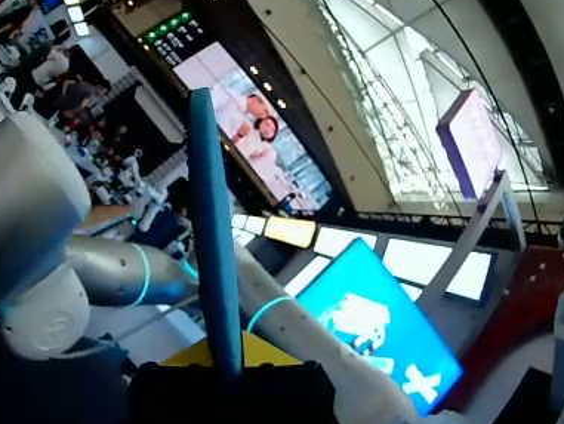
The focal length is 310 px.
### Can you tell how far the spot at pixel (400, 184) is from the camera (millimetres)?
5771 millimetres or so.

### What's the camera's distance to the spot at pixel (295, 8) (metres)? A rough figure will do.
Maybe 4.88 metres.

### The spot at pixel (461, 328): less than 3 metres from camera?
yep

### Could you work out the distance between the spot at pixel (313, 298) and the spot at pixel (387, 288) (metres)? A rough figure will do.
Straight line: 0.38 metres.

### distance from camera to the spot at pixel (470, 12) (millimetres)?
Roughly 2812 millimetres.

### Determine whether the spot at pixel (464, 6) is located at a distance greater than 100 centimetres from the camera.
yep

